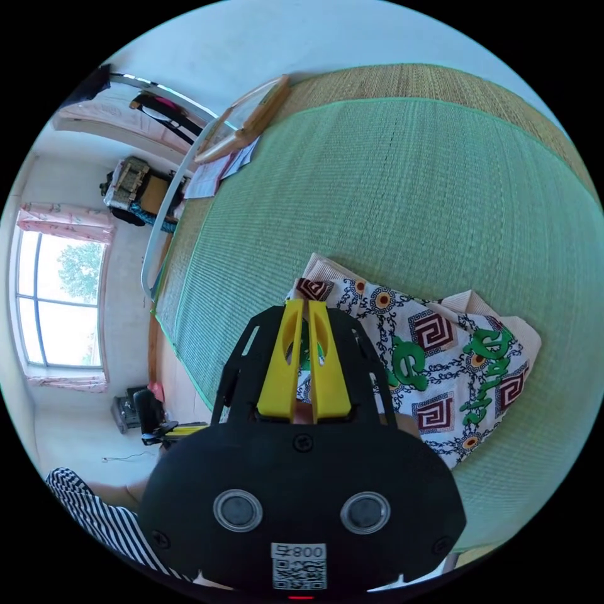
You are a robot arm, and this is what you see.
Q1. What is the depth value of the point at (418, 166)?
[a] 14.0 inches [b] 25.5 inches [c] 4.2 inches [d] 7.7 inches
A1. [d] 7.7 inches

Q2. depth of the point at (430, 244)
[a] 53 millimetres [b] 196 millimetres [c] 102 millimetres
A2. [b] 196 millimetres

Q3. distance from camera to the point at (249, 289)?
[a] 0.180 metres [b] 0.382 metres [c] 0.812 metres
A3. [b] 0.382 metres

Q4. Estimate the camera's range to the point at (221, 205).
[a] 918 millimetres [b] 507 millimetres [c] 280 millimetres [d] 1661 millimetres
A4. [b] 507 millimetres

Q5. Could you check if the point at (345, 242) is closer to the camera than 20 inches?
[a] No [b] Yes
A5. [b] Yes

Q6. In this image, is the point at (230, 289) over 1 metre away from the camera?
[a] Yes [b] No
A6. [b] No

